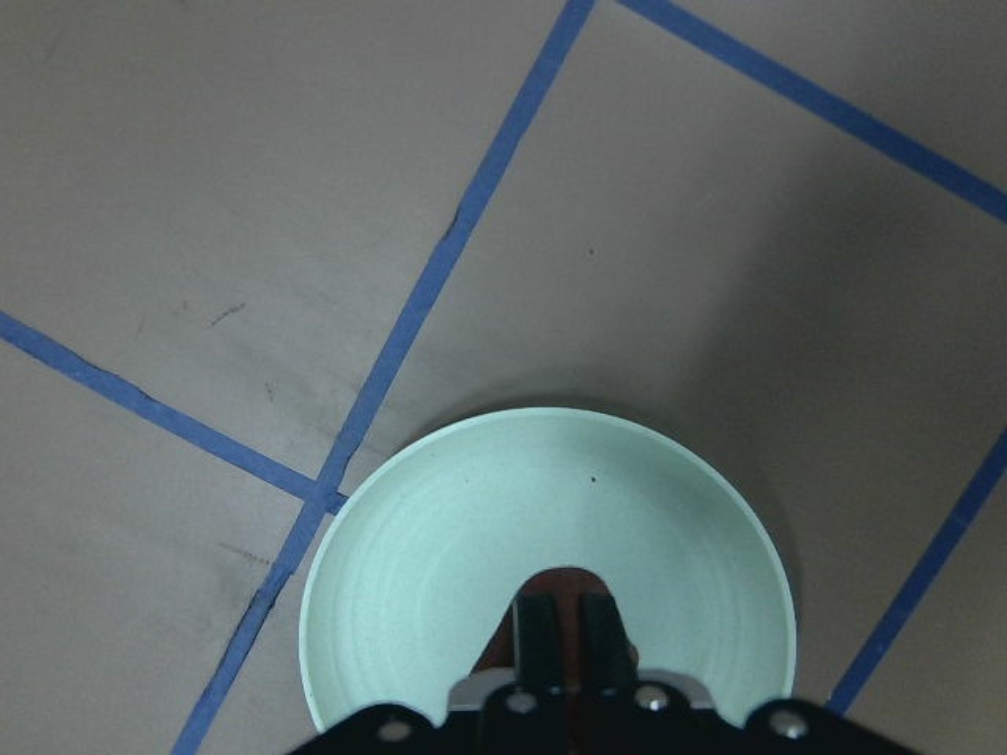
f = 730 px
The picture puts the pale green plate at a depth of 12.3 inches.
